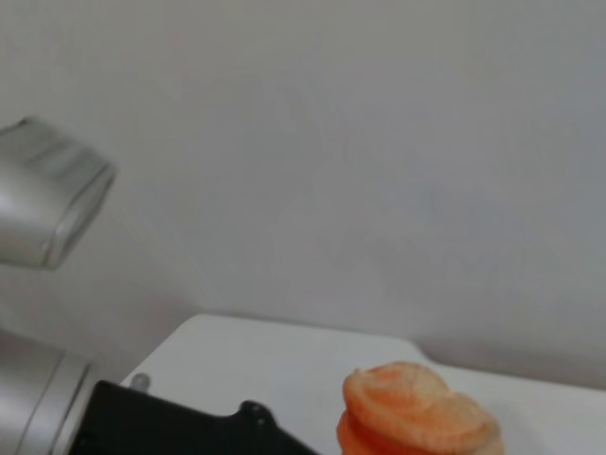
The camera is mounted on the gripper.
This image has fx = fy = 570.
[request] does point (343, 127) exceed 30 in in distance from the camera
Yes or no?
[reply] no
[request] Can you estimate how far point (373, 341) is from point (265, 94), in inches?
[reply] 9.9 in
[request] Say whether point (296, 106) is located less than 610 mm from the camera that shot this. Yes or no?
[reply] yes
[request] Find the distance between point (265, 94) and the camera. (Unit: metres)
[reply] 0.414 m
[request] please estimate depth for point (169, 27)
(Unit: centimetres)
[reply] 41.9 cm
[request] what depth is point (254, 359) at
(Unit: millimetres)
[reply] 613 mm
